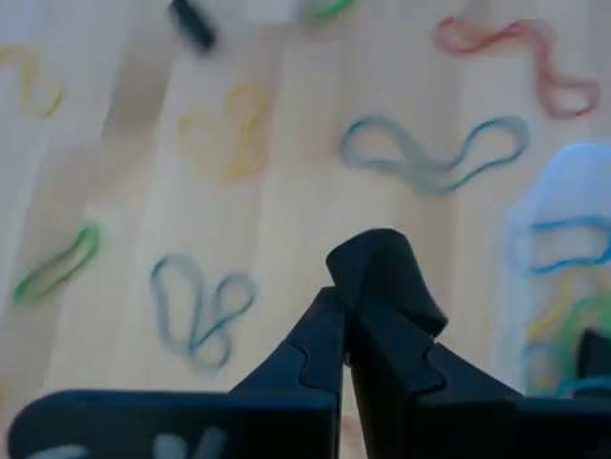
A string stretched from the surface at (21, 114) to the surface at (518, 282) would measure 41.1 cm.
In camera coordinates, the surface at (50, 46) has a depth of 35.4 cm.
The surface at (21, 114) appears at a camera distance of 34.2 cm.
Subtracting the depth of the surface at (142, 349) from that of the surface at (1, 73) gives 5.9 cm.
Judging by eye, the surface at (518, 282) is 28.4 cm from the camera.
The range from the camera to the surface at (26, 104) is 34.4 cm.
